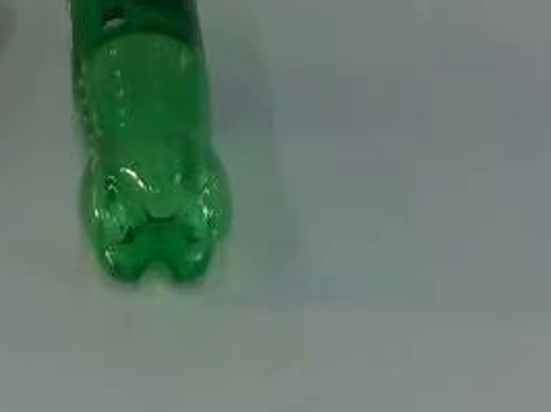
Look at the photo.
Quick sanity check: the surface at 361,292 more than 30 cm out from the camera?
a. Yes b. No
a
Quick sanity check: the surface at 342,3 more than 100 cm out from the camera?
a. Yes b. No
b
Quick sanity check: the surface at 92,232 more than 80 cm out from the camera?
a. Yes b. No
b
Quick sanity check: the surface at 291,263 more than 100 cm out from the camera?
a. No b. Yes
a
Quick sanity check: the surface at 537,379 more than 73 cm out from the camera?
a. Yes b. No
b
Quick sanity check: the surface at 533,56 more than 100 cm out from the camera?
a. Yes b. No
b
